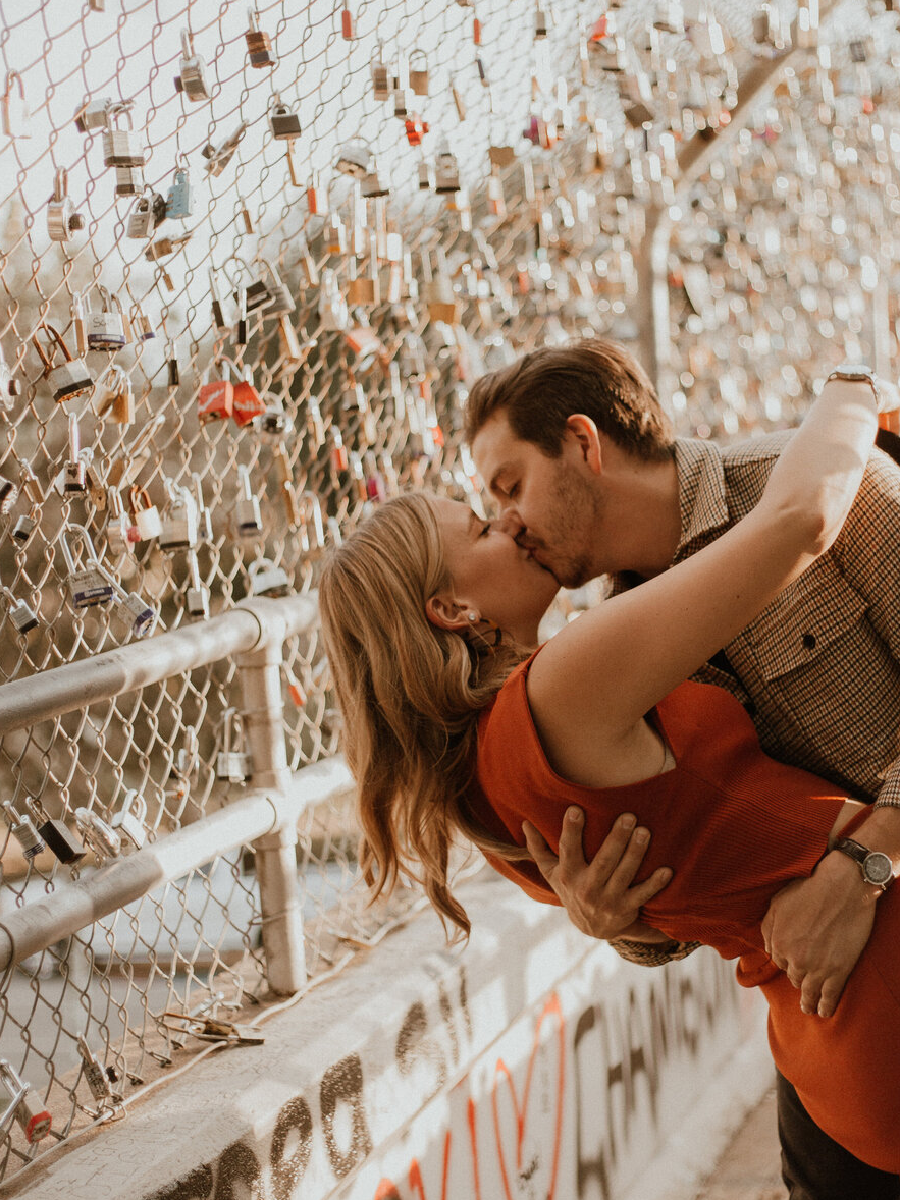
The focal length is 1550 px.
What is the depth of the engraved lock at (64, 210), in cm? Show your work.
Edge pixels: (56, 173), (73, 237)
Real size ≈ 9.4 cm
Size in the image = √((73 - 56)² + (237 - 173)²) = 66 px
Distance = focal length × real size / size in the image = 1550 × 9.4 / 66 = 220.8 cm
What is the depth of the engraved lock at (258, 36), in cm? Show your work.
Edge pixels: (251, 12), (263, 67)
Real size ≈ 8.8 cm
Size in the image = √((263 - 251)² + (67 - 12)²) = 56 px
Distance = focal length × real size / size in the image = 1550 × 8.8 / 56 = 243.6 cm
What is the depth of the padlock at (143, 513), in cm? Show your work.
Edge pixels: (135, 484), (138, 541)
Real size ≈ 9.0 cm
Size in the image = √((138 - 135)² + (541 - 484)²) = 57 px
Distance = focal length × real size / size in the image = 1550 × 9.0 / 57 = 244.7 cm
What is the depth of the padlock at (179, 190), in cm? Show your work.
Edge pixels: (177, 166), (177, 219)
Real size ≈ 8.0 cm
Size in the image = 219 - 166 = 53 px
Distance = focal length × real size / size in the image = 1550 × 8.0 / 53 = 234.0 cm
